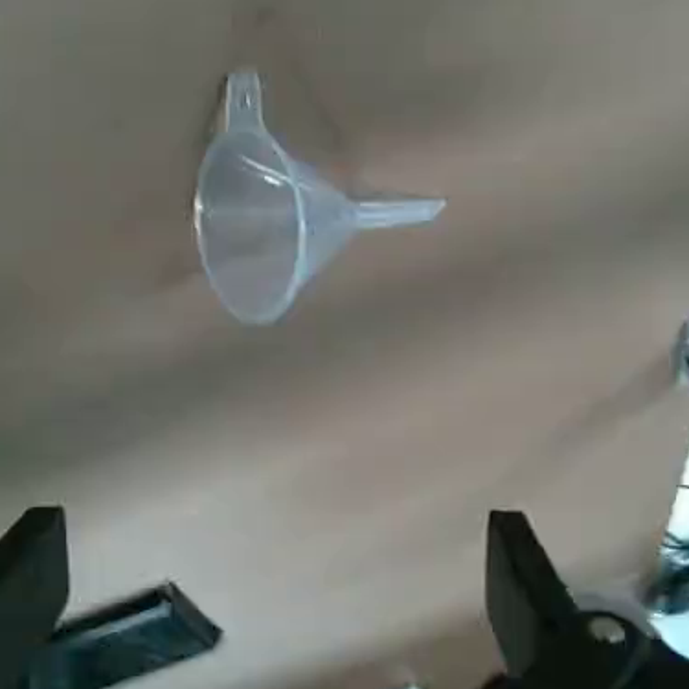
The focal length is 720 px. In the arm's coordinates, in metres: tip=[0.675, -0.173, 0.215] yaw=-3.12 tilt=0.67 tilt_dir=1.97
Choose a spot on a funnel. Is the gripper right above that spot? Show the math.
Funnel: pixel (272, 223)
Going straight down, the gripper lands at: (165, 80)
Error right in the picture ≈ 0.043 m
Error up in the picture ≈ -0.087 m
Picture right, in the arm's axes = (cos(yaw), sin(yaw)) = (cos(-3.12), sin(-3.12)) = (-1.000, -0.022)
Picture up, in the arm's axes = (-sin(yaw), cos(yaw)) = (0.022, -1.000)
Move = error right * picture right + error up * picture up = 0.043 * (-1.000, -0.022) + (-0.087) * (0.022, -1.000) = (-0.045, 0.086) m
Target = tip + move = (0.675, -0.173) + (-0.045, 0.086) = (0.630, -0.087) m
Length of the move = sqrt((-0.045)^2 + 0.086^2) = 0.097 m
Lined up (within 0.02 m)? 0.097 >= 0.02, so no
